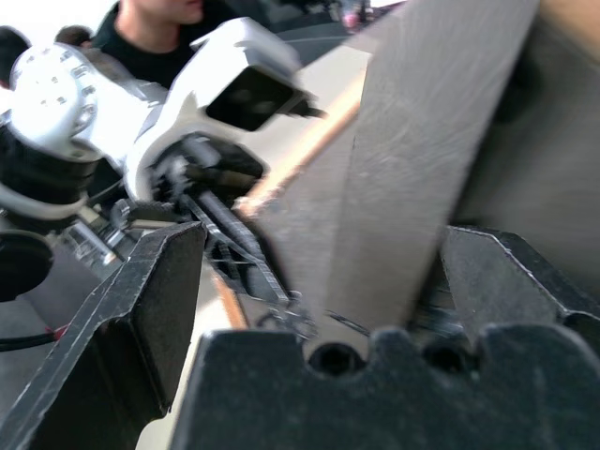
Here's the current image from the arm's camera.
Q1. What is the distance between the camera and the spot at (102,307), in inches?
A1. I'd estimate 2.4 inches.

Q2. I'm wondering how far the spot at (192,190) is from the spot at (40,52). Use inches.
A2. Roughly 5.2 inches in a straight line.

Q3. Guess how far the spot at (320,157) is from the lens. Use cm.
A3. Roughly 14.7 centimeters from the viewpoint.

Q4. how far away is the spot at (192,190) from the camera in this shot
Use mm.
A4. 173 millimeters.

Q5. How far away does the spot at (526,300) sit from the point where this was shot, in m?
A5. Close to 0.069 meters.

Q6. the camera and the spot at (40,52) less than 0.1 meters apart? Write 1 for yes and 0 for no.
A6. 0

